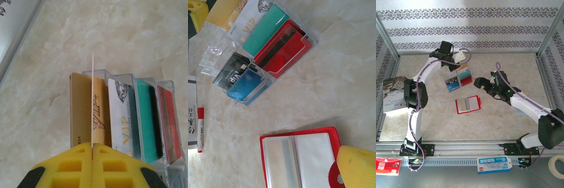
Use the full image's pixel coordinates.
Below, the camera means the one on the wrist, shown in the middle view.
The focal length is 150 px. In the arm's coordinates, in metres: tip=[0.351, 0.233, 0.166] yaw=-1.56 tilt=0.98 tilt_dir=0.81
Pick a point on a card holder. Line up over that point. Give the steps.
Card holder: at (308, 150)
Going straight down, the gripper lands at: (349, 136)
Offset right in the picture ≈ -0.052 m
Offset up in the picture ≈ -0.022 m
Picture right, in the arm's axes = (cos(yaw), sin(yaw)) = (cos(-1.56), sin(-1.56)) = (0.011, -1.000)
Picture up, in the arm's axes = (-sin(yaw), cos(yaw)) = (1.000, 0.011)
Move = offset right × picture right + offset up × picture up = -0.052 × (0.011, -1.000) + (-0.022) × (1.000, 0.011) = (-0.023, 0.052) m
New position = tip + move = (0.351, 0.233) + (-0.023, 0.052) = (0.328, 0.285) m
Length of the move = √((-0.023)² + 0.052²) = 0.057 m
Lined up before the move (within 0.02 m)? 0.057 ≥ 0.02, so no
